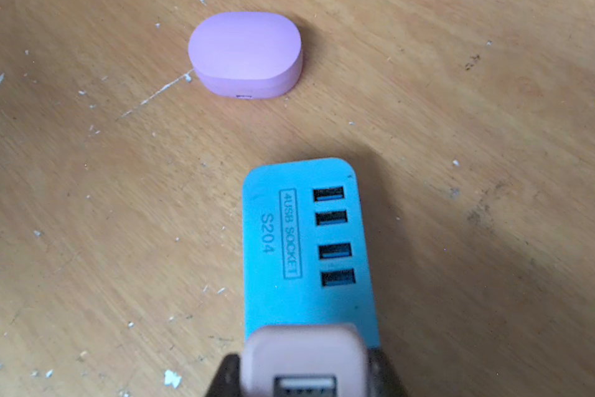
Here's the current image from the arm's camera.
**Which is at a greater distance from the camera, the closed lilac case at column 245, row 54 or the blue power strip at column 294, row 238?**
the closed lilac case

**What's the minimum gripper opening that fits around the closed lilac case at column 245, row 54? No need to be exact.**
approx. 59 mm

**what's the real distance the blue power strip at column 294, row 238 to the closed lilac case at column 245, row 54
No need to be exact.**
approx. 96 mm

